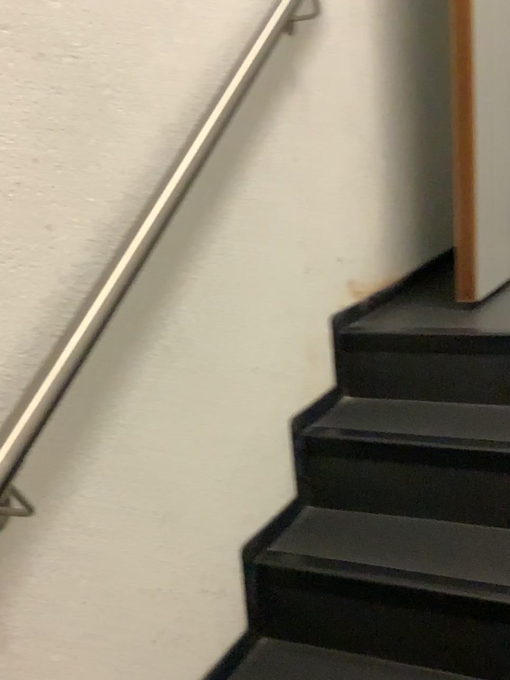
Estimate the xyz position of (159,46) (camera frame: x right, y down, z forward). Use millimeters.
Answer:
(-150, -462, 1369)

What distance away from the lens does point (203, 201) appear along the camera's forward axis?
1.56 meters

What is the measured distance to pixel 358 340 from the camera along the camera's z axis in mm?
1996

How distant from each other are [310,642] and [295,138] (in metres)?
1.04

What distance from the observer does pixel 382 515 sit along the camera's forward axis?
5.84ft

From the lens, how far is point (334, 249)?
79.9 inches

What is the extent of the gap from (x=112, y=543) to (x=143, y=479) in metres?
0.12

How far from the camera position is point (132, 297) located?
1.38 m

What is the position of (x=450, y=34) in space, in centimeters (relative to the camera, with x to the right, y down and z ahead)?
(47, -73, 206)

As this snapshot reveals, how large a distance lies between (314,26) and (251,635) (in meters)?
1.29

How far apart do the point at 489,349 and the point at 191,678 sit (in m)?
0.95

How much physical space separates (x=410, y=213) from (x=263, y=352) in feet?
2.71

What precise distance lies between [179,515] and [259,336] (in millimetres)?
429

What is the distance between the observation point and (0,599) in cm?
105

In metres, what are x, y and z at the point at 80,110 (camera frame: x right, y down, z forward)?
(-0.24, -0.31, 1.18)

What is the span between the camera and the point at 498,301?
7.26 feet

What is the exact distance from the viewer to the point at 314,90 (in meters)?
1.91

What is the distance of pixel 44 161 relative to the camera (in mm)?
1095
